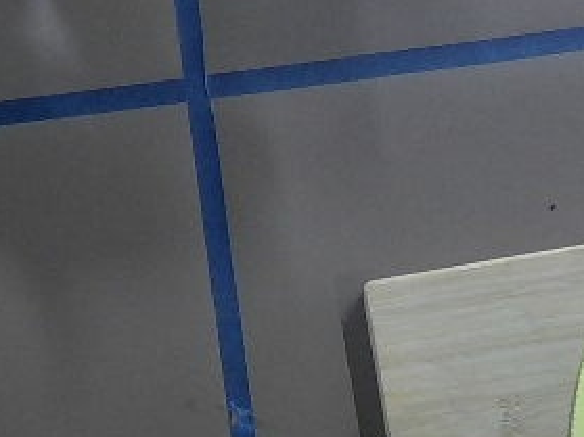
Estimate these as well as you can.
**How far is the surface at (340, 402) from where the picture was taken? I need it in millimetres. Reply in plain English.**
383 millimetres, roughly.

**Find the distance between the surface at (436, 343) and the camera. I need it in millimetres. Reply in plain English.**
369 millimetres from the camera.

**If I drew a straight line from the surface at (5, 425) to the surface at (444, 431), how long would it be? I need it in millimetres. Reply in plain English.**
Roughly 173 millimetres.

